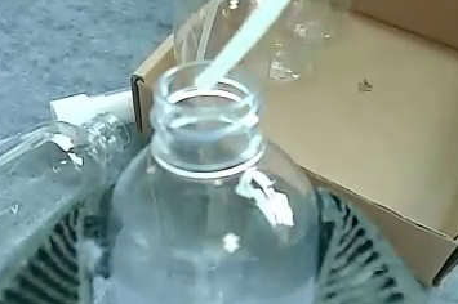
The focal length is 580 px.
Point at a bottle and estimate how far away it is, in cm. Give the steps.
Location: (213, 232)
Edges: (110, 231), (318, 231)
Size in pixels = 318 − 110 = 208 px
Real size ≈ 3.9 cm
Distance from the camera = focal length × real size / size in pixels = 580 × 3.9 / 208 = 10.9 cm
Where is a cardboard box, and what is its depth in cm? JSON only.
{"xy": [405, 116], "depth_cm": 29.7}
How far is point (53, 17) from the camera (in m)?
0.34
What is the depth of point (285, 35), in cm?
33.4
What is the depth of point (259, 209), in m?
0.11
